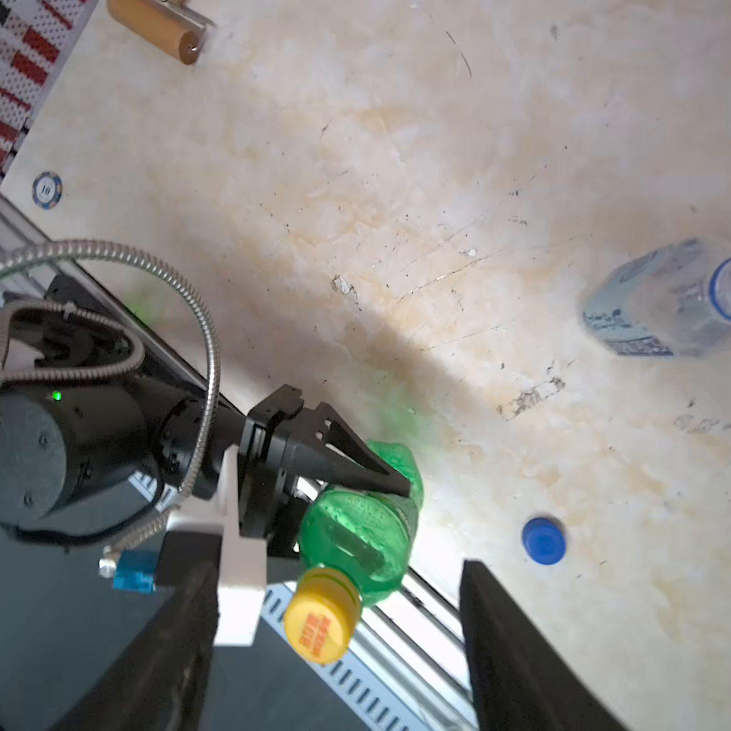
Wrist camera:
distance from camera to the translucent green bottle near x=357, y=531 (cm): 22
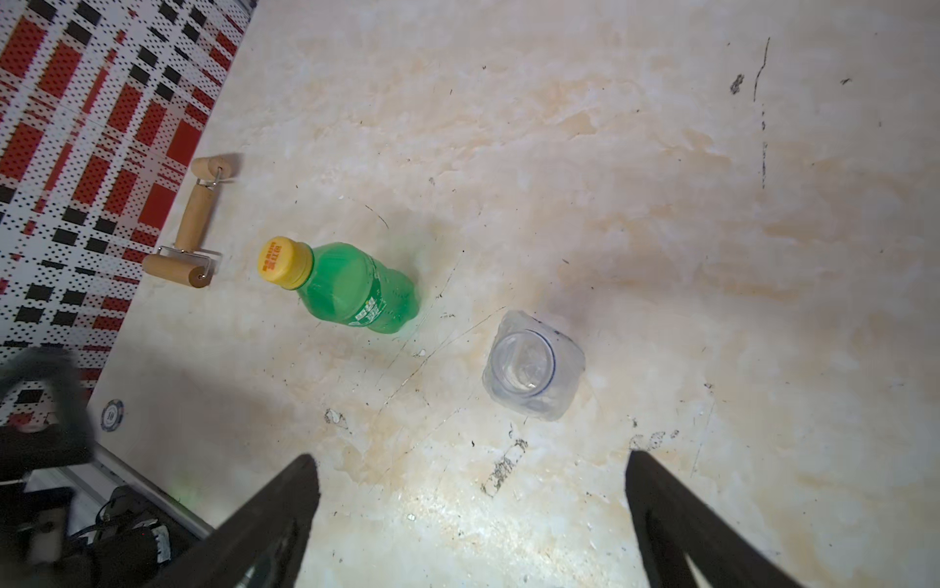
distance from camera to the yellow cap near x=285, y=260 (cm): 22
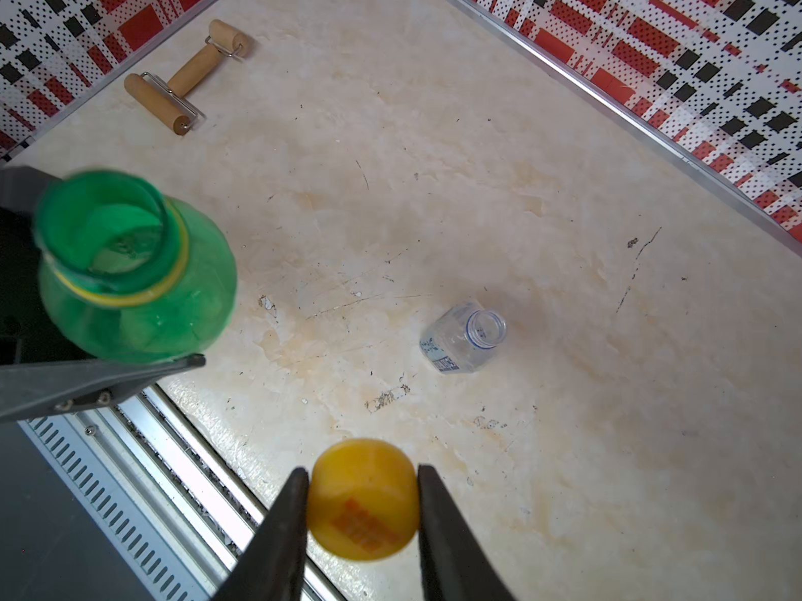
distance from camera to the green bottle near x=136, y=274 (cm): 11
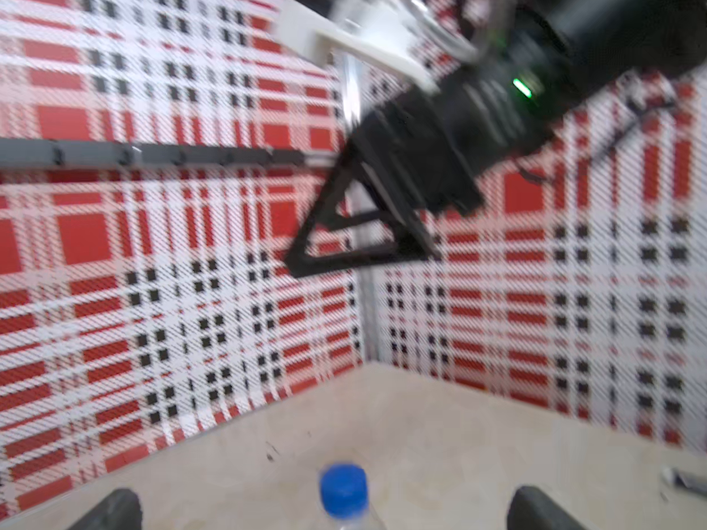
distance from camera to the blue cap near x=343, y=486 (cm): 25
